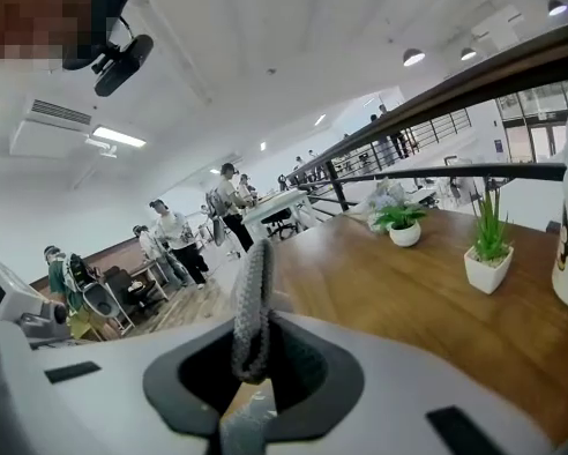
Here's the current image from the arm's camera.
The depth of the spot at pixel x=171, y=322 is 1808 mm.
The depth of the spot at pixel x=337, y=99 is 3505 mm.
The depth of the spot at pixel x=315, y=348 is 64 mm.
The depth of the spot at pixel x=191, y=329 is 68 mm.
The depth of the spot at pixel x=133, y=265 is 2829 mm.
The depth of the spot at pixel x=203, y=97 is 2769 mm.
